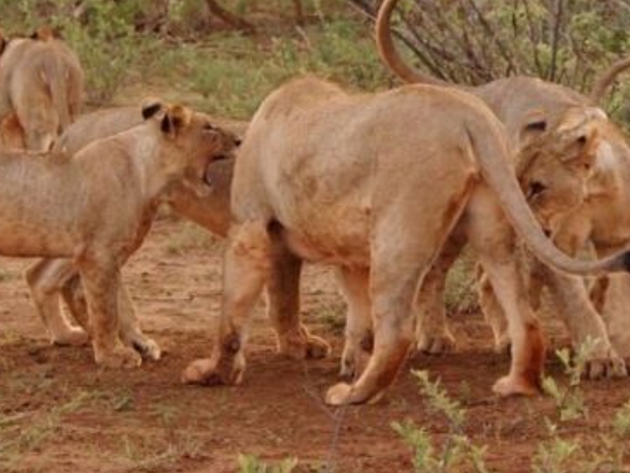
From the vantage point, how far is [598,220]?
1609cm

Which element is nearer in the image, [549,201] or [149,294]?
[549,201]

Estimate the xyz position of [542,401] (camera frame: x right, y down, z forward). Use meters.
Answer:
(0.65, 0.47, 15.38)

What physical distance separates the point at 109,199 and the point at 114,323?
40 cm

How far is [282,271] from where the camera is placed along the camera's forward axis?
54.9ft

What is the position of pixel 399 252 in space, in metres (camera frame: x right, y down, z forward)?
(0.24, 0.05, 14.99)

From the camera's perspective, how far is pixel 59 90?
72.0ft

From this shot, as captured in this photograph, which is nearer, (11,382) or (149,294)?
(11,382)

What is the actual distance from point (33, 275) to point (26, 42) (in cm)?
408

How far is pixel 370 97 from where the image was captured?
15.7m

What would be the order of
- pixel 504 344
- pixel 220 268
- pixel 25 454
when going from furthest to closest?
pixel 220 268 > pixel 504 344 > pixel 25 454

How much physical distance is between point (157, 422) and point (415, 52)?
6591mm

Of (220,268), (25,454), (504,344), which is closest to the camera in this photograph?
(25,454)

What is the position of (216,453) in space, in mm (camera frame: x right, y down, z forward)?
(-268, 591, 14626)

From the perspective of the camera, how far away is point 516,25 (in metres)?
20.3

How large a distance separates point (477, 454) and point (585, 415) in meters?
3.99

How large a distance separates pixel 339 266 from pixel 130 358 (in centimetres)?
104

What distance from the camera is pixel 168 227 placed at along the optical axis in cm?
2240

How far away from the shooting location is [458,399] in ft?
50.7

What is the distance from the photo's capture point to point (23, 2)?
32.7m

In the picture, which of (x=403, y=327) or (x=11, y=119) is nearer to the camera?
(x=403, y=327)

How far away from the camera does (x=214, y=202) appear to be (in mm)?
17263

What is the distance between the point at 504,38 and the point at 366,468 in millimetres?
6454
